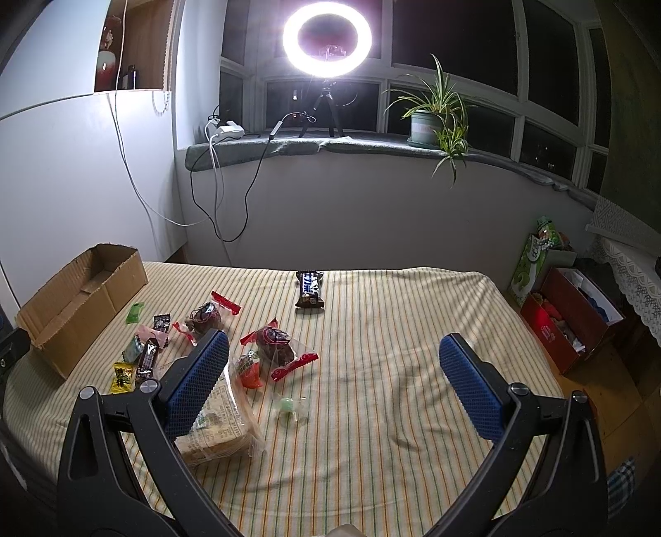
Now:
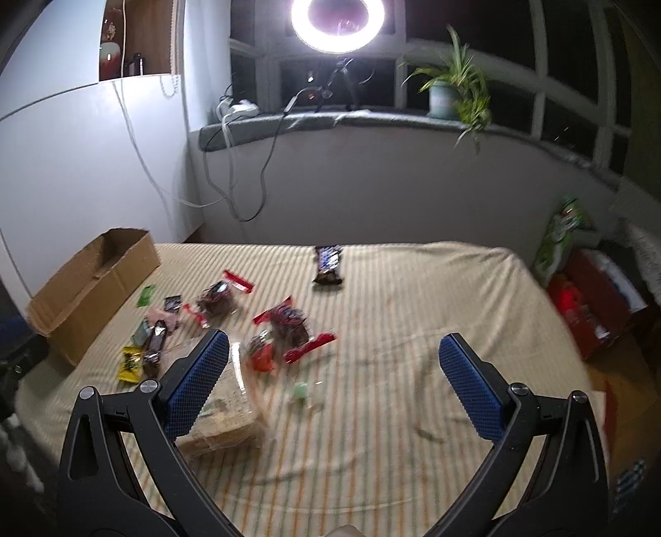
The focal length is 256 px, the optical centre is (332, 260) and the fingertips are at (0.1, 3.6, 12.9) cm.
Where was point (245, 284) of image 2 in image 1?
[231, 306]
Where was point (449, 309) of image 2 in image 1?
[424, 330]
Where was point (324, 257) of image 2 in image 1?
[306, 281]
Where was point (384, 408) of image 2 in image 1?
[364, 421]
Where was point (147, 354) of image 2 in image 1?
[140, 370]
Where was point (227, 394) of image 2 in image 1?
[221, 408]
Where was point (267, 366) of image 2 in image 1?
[255, 383]
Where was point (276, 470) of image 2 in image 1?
[267, 478]
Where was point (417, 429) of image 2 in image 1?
[396, 439]
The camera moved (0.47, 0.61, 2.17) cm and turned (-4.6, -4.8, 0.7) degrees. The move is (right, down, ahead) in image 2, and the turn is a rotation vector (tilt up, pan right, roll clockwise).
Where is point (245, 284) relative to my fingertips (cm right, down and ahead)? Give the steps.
Match in image 1: (231, 306)
Lens distortion: too large to triangulate
Estimated depth ≈ 29.8 cm
Right of the camera ≈ -10.6 cm
Down from the camera ≈ 2.9 cm
Offset = (right, down, depth) - fingertips = (-10.6, 2.9, 29.8) - (0.1, 3.6, 12.9) = (-10.7, -0.7, 16.9) cm
Between the fingers? no
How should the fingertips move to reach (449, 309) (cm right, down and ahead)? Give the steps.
Match in image 1: (424, 330)
Lens distortion: small
Without the rotation = (424, 330) rotated by (4.6, 4.8, -0.7) degrees = (448, 309)
Disparity in x = 448 - 449 = -1 px, too small to triangulate
Estimated depth ≈ 28.1 cm
Right of the camera ≈ 14.2 cm
Down from the camera ≈ 5.9 cm
Offset = (right, down, depth) - fingertips = (14.2, 5.9, 28.1) - (0.1, 3.6, 12.9) = (14.1, 2.3, 15.2) cm
Between the fingers? no
